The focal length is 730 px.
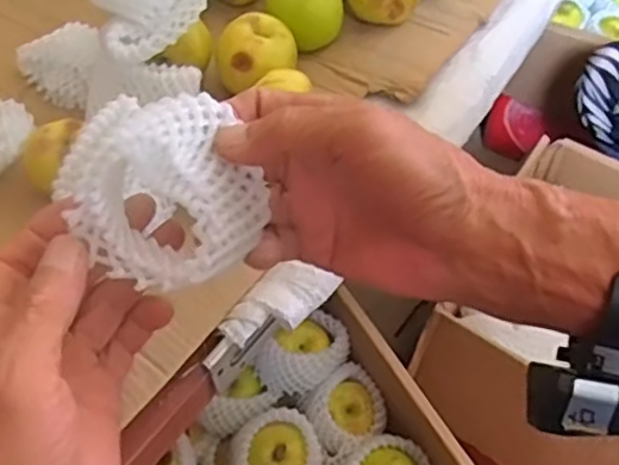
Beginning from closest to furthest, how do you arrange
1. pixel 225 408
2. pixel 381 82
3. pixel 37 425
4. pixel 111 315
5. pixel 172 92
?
pixel 37 425, pixel 111 315, pixel 172 92, pixel 381 82, pixel 225 408

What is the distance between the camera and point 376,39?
62.7cm

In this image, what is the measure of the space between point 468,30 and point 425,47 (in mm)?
45

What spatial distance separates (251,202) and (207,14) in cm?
36.3

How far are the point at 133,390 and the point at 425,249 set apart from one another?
0.701 feet

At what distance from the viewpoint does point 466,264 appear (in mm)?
306

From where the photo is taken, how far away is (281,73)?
1.748ft

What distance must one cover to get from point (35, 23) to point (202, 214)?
1.440ft

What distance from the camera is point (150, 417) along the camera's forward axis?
436mm

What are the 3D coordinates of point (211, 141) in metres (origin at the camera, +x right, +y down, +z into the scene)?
(-0.043, -0.040, 0.319)

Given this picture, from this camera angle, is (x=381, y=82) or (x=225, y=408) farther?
(x=225, y=408)

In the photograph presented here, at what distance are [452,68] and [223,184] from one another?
347 millimetres

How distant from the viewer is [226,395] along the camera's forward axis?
2.178ft

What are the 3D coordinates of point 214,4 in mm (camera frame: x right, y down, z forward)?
(-84, -202, 642)

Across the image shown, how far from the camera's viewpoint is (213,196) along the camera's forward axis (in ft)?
1.008

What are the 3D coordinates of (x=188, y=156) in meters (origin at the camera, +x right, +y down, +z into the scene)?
(-0.051, -0.032, 0.305)

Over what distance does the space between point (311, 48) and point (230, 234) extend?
1.094ft

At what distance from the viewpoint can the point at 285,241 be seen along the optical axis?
0.365 meters

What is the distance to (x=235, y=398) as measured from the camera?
0.661 m

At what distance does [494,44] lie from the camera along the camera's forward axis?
0.619m

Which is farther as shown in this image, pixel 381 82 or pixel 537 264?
pixel 381 82

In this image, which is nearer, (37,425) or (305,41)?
(37,425)

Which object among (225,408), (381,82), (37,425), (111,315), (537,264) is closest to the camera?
(37,425)
